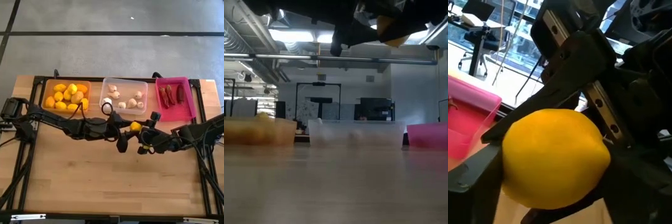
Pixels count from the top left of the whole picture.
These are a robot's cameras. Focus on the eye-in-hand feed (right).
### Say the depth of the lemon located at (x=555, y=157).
8 centimetres

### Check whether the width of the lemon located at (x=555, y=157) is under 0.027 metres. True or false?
false

